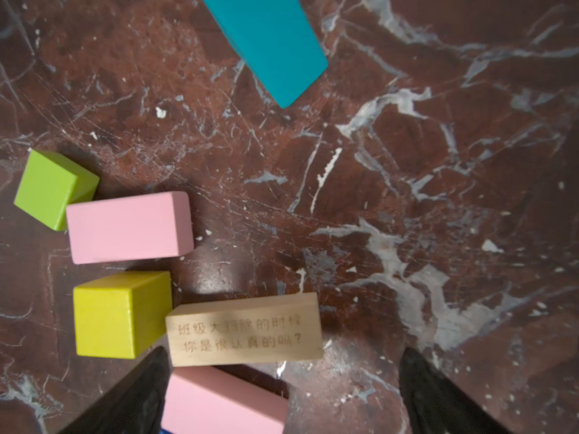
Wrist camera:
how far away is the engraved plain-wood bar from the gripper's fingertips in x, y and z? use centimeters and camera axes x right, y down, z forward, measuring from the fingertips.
[-1.7, -0.2, 2.2]
